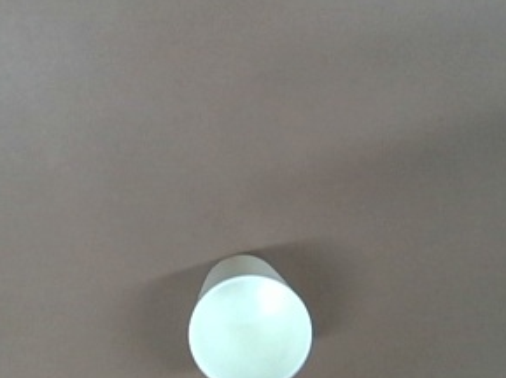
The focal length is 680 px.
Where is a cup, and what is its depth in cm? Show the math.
Pixel: (253, 326)
Endpoints: (204, 287), (293, 376)
Size in pixels = sqrt((293 - 204)^2 + (376 - 287)^2) = 126 px
Physical size ≈ 7.7 cm
Depth = focal length * physical size / size in pixels = 680 * 7.7 / 126 = 41.6 cm
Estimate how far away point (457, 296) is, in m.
0.504
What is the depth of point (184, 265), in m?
0.505
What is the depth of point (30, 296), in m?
0.512
